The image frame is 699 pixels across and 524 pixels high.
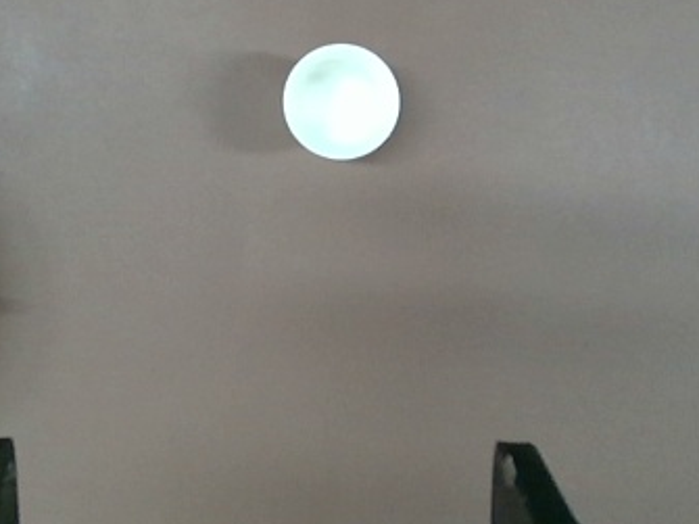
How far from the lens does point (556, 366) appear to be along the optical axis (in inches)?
26.32

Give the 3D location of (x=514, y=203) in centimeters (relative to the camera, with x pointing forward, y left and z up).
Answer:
(64.3, -12.9, 4.7)

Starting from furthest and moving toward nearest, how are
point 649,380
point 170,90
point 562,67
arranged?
point 649,380 > point 562,67 > point 170,90

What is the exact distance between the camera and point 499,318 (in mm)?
656

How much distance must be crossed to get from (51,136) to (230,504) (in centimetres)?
31.4

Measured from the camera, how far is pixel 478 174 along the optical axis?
0.636m

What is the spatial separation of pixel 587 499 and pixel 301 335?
0.273m

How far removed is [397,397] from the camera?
653mm

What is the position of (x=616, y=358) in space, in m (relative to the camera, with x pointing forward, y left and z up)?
(0.675, -0.215, -0.076)

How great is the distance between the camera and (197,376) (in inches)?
24.71

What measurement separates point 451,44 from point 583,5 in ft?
0.361

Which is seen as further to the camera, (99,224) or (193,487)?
(193,487)

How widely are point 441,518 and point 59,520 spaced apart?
29.9 centimetres

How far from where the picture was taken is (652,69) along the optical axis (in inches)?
25.30

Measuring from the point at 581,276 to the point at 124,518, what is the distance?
40.5cm

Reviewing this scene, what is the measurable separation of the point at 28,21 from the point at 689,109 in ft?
1.700

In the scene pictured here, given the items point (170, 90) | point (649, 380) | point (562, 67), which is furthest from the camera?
point (649, 380)

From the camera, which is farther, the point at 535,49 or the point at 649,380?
the point at 649,380

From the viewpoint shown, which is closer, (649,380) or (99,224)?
(99,224)

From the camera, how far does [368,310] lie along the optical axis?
2.097ft

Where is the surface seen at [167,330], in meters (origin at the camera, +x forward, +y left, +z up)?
(0.619, 0.139, -0.052)

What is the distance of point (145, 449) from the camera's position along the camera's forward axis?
630 millimetres

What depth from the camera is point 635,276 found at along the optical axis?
0.667 m
